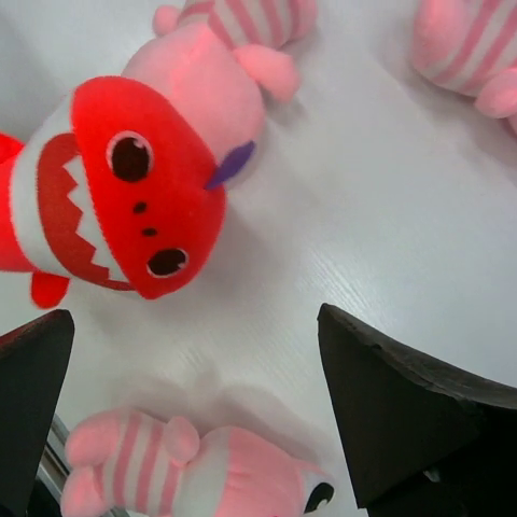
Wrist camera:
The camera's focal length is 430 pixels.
**Determine the axial distance between the fingertips and the small fin @ (47, 288). Use meters. Answer in JSON.**
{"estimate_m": 0.09}

**In this picture, the small fin @ (47, 288) is left of the gripper or right? Answer in JSON.**
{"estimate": "left"}

**the pink striped animal @ (134, 462) less than 0.43 metres from the end effector fingertips
Answer in JSON.**
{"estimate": true}

